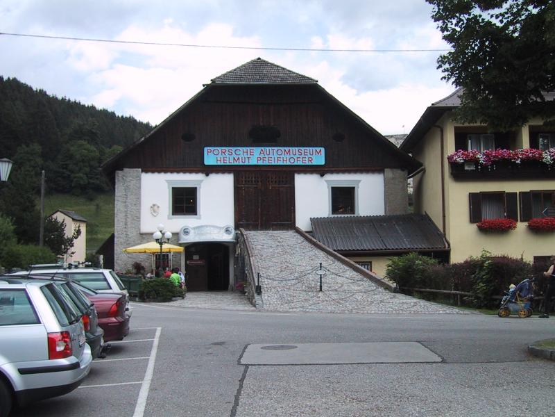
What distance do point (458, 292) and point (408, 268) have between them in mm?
2879

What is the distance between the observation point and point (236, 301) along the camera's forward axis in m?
23.7

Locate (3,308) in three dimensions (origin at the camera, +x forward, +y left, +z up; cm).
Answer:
(661, 288, -105)

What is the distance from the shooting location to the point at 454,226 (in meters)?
29.0

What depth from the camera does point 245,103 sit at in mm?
32312

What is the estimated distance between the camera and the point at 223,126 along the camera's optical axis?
32.0 m

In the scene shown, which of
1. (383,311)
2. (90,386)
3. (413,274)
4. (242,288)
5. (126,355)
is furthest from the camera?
(242,288)

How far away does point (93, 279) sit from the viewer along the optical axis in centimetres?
1217

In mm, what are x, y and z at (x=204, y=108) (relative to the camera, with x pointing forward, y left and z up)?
(31984, 3716, 5055)

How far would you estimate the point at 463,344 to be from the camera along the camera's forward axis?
11.0m

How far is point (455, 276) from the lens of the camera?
2020cm

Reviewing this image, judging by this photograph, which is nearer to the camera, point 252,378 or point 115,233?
point 252,378

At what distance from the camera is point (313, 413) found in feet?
22.0

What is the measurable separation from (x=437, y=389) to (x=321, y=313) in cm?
1025

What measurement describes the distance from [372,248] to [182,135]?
1102cm

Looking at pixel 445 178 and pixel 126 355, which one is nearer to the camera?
pixel 126 355

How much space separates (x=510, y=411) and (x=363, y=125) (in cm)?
2639

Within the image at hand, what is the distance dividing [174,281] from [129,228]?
21.0 feet

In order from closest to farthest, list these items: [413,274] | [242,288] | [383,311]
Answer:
[383,311] → [413,274] → [242,288]

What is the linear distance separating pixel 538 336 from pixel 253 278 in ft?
36.7

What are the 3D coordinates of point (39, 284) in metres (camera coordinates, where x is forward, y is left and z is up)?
(6.91, 2.61, -0.83)

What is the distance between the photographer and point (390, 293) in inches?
794
